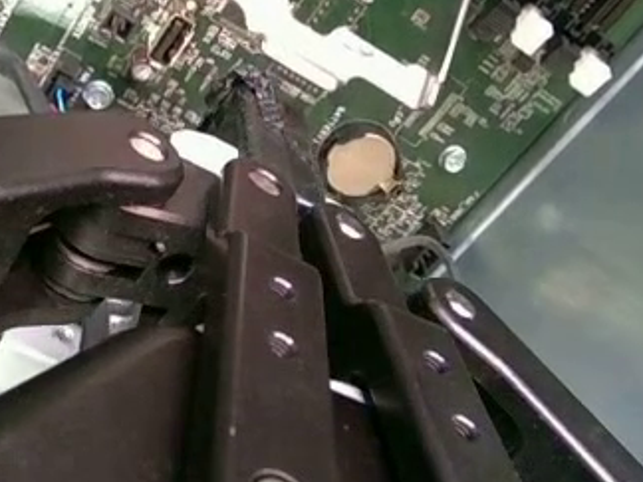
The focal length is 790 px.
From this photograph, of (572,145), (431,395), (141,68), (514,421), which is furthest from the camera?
(572,145)

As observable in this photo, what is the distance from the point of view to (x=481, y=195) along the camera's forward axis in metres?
0.24

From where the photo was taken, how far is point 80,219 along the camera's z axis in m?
0.11

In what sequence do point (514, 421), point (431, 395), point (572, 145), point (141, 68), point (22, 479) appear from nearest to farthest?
point (22, 479) < point (431, 395) < point (514, 421) < point (141, 68) < point (572, 145)

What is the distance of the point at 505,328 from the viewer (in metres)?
0.14

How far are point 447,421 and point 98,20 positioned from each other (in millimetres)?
143

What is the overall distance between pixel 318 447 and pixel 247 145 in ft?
0.27

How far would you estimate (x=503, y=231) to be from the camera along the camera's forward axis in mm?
232

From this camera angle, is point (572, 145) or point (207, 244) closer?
point (207, 244)

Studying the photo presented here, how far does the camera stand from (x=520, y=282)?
21.8 centimetres

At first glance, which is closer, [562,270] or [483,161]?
[562,270]

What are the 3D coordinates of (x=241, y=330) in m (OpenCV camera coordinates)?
(-0.009, 0.010, 0.086)

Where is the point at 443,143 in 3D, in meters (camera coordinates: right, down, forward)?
(0.034, -0.028, 0.229)

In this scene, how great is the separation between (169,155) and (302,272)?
3.0 cm

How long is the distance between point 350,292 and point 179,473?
0.05 metres

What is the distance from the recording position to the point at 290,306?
96 mm

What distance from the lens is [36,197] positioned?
0.306 ft

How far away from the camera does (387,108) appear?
22.0cm

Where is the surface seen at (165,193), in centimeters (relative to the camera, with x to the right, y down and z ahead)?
(-2.3, -0.7, 11.4)

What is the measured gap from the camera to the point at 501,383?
0.399ft

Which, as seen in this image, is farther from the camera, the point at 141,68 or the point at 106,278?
the point at 141,68
